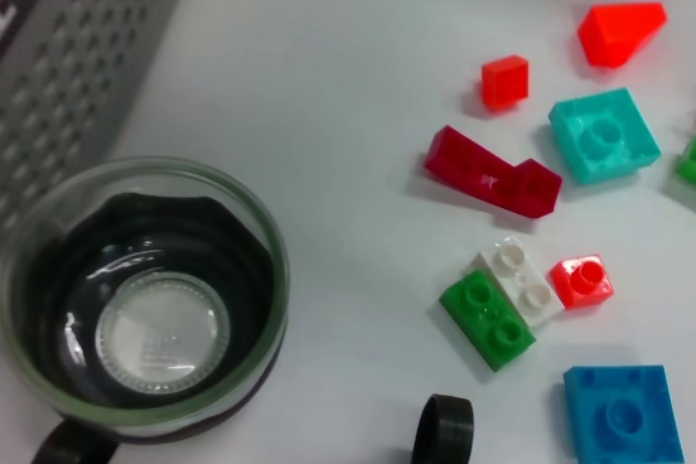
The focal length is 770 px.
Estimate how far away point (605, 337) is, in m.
0.268
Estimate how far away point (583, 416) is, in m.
0.244
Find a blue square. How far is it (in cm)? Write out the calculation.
Location: (619, 406)
Opposite edges: (570, 419), (672, 412)
Apparent span = √((672 - 570)² + (419 - 412)²) = 102 px
Actual span ≈ 3.2 cm
Depth = focal length × actual span / apparent span = 770 × 3.2 / 102 = 24.2 cm
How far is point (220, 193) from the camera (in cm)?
22.1
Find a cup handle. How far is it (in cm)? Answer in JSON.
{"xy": [69, 463], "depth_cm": 20.1}
